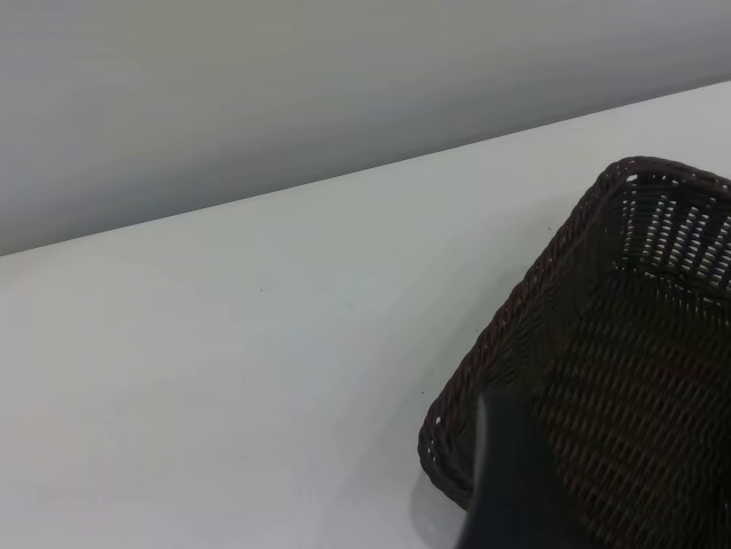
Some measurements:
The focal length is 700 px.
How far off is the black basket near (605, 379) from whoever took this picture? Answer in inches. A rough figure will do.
21 inches

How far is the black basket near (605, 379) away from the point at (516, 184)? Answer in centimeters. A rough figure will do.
22 centimeters

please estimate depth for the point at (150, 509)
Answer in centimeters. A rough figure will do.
50 centimeters

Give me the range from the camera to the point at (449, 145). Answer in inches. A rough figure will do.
31 inches

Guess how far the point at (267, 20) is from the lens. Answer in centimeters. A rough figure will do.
61 centimeters

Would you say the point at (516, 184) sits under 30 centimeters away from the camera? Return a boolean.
False

